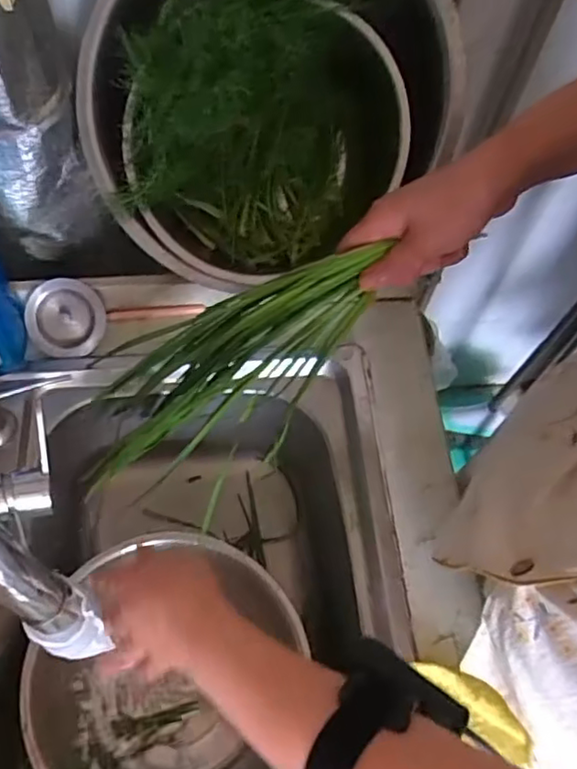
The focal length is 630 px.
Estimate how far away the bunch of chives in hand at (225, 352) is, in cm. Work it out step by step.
Edges: (94, 483), (391, 242)
Real size ≈ 33.9 cm
Apparent size = √((391 − 94)² + (483 − 242)²) = 382 px
Depth = focal length × real size ÷ apparent size = 630 × 33.9 ÷ 382 = 55.9 cm
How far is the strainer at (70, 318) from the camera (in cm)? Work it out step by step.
Edges: (24, 318), (106, 318)
Real size ≈ 8.8 cm
Apparent size = 106 − 24 = 82 px
Depth = focal length × real size ÷ apparent size = 630 × 8.8 ÷ 82 = 67.6 cm
